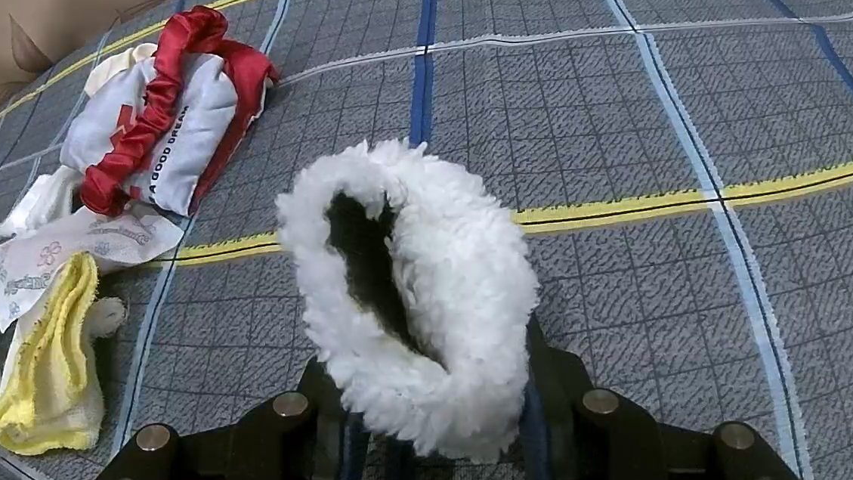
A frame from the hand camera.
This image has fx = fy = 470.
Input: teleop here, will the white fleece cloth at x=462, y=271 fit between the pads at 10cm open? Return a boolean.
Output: True
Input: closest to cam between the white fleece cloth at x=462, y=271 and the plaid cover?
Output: white fleece cloth
